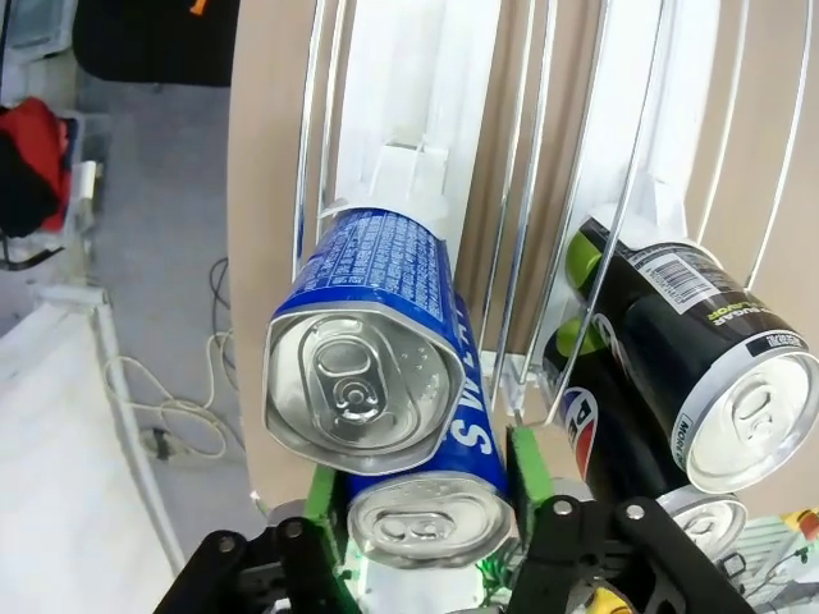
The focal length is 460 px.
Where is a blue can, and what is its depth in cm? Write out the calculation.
Position in the image: (365, 376)
Edges: (277, 311), (464, 373)
Apparent size = sqrt((464 - 277)**2 + (373 - 311)**2) = 197 px
True size ~ 4.5 cm
Depth = focal length * true size / apparent size = 460 * 4.5 / 197 = 10.5 cm
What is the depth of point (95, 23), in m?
0.541
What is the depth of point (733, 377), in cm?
10.2
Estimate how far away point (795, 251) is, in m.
0.233
